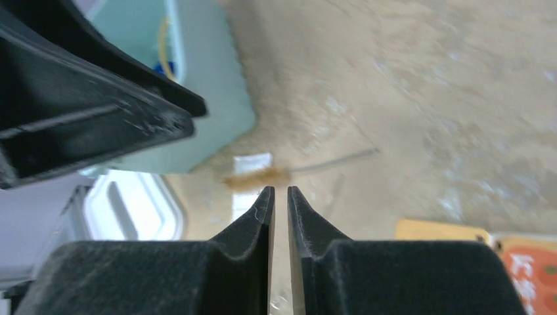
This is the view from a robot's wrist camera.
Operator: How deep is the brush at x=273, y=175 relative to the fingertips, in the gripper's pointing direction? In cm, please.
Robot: 13.4
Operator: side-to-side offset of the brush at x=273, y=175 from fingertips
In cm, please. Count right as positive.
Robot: -1.1
